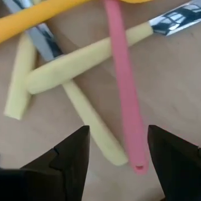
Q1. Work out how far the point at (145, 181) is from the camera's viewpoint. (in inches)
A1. 8.9 inches

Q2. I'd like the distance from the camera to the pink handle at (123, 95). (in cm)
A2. 14.2 centimeters

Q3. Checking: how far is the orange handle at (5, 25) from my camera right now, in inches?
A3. 5.2 inches

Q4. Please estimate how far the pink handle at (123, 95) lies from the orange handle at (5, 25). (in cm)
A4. 10.2 centimeters

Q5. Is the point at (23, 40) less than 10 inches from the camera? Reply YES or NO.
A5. YES

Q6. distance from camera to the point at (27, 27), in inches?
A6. 5.3 inches

